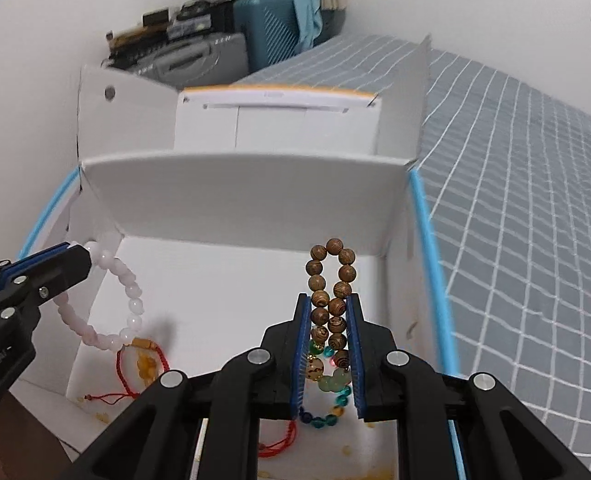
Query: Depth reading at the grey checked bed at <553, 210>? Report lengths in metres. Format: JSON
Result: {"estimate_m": 0.326}
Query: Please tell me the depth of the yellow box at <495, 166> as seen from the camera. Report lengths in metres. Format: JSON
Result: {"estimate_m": null}
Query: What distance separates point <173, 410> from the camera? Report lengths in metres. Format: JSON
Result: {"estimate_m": 0.055}
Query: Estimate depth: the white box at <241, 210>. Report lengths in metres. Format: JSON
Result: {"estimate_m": 0.261}
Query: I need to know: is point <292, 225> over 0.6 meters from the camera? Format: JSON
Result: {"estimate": false}
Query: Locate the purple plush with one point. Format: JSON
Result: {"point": null}
